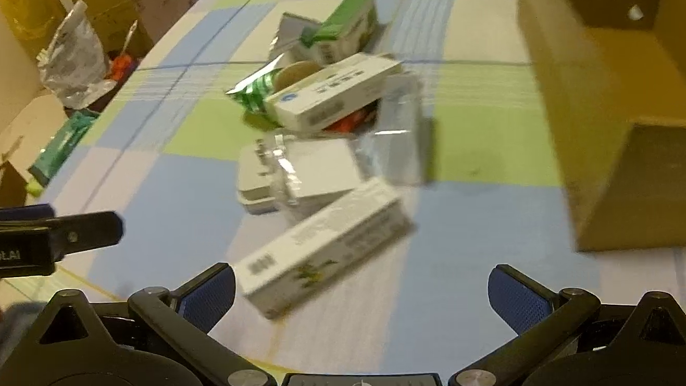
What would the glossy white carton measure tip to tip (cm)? I'd guess 12.6 centimeters.
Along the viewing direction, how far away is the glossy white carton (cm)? Looks like 25.5 centimeters.
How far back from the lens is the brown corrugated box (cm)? Roughly 18.5 centimeters.
